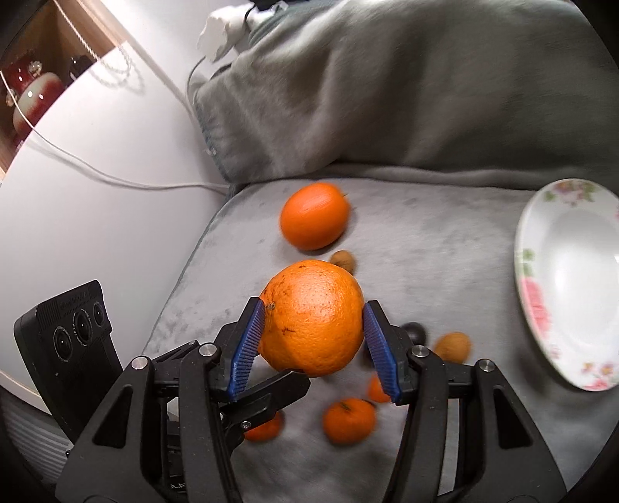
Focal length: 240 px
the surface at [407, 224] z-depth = 218 millimetres
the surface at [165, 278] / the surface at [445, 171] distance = 445 millimetres
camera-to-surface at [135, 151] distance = 283 millimetres
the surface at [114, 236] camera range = 278 millimetres
